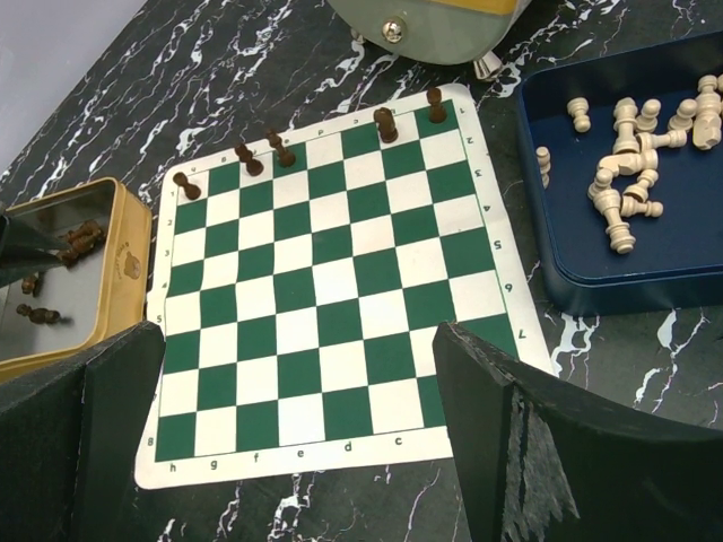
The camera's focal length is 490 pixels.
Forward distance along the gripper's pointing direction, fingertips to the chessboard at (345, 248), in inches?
8.3 in

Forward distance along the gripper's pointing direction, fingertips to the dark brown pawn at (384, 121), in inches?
12.1 in

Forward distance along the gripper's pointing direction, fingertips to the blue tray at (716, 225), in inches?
6.3 in

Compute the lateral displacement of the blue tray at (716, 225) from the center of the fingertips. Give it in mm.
288 mm to the right

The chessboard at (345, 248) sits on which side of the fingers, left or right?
right

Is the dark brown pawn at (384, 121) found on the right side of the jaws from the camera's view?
yep

